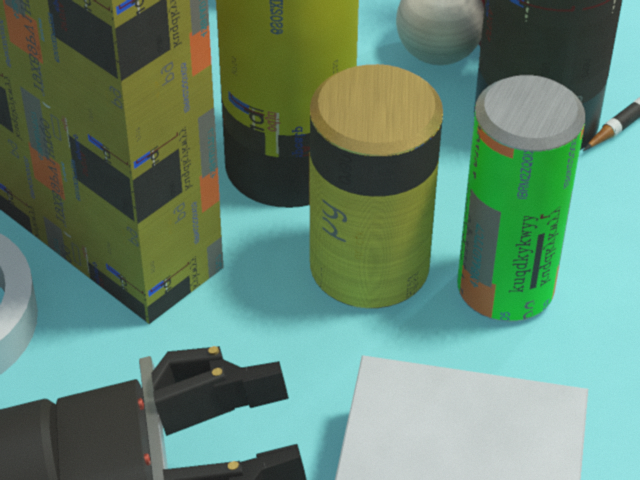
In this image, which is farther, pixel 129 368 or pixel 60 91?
pixel 129 368

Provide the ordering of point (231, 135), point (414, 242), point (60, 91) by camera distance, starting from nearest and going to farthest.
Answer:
point (60, 91) < point (414, 242) < point (231, 135)

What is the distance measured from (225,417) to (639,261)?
0.818 ft

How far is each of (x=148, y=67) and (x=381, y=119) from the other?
120 millimetres

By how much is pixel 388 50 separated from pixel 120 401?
0.38 meters

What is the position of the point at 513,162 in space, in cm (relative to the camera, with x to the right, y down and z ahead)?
(9.2, -3.7, 74.5)

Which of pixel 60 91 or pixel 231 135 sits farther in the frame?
pixel 231 135

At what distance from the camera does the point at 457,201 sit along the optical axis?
2.938 feet

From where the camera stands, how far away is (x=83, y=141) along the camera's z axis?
0.77 meters

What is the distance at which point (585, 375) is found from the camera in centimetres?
81.0

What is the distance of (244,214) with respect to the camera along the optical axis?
887 mm

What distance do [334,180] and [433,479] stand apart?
159 millimetres

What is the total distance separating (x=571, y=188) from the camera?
2.546ft

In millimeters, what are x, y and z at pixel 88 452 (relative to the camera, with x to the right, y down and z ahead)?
(-98, 90, 661)

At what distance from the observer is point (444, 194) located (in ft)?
2.95

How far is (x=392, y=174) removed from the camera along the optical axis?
2.501ft

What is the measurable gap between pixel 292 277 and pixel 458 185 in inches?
4.70

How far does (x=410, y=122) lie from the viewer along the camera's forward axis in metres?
0.76

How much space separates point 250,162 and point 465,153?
134 millimetres

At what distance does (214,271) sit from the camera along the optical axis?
0.85m

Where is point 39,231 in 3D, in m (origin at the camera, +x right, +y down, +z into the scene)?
(-0.156, -0.005, 0.865)

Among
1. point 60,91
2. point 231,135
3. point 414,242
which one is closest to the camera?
point 60,91

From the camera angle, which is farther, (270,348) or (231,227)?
(231,227)
